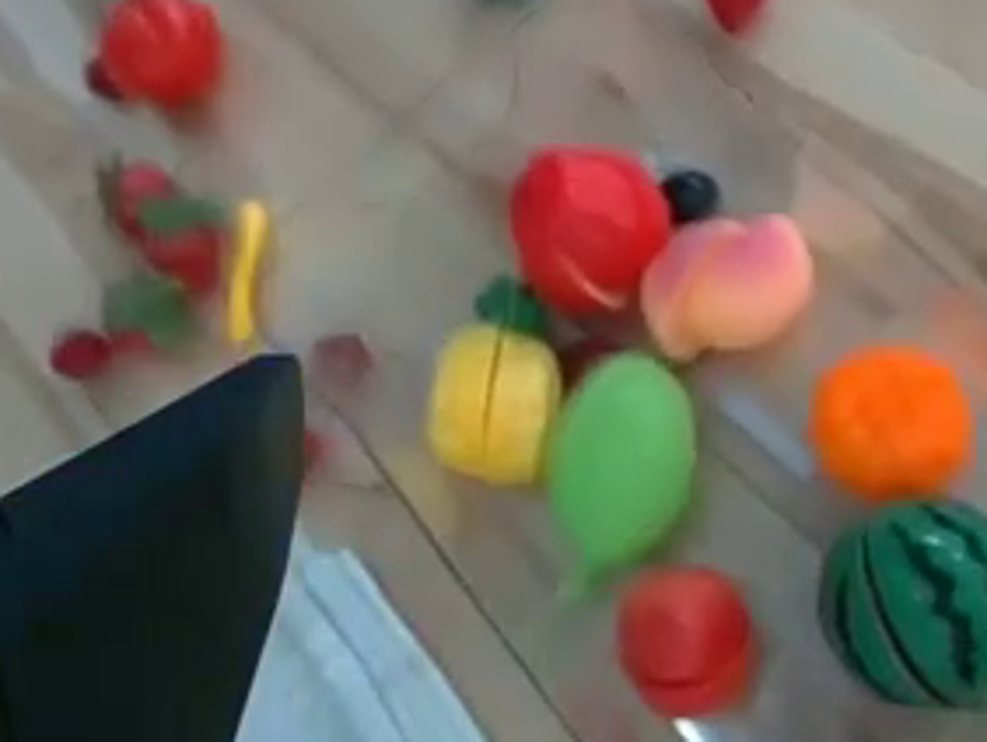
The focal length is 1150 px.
Question: What is the length of the green fruit near [621, 477] at its widest or tallest, whichever is longer?
A: 70 millimeters B: 132 millimeters
Answer: A

Question: Tell me if the green fruit near [621, 477] would slide into a 100 millimeters opening without touching the sides.
A: Yes B: No
Answer: A

Question: Distance from the striped watermelon ball near [922, 582] to the orange fruit near [890, 418]?
A: 26 millimeters B: 56 millimeters C: 12 millimeters
Answer: B

Question: The green fruit near [621, 477] is how far from the camera?
A: 219 millimeters B: 374 millimeters
Answer: B

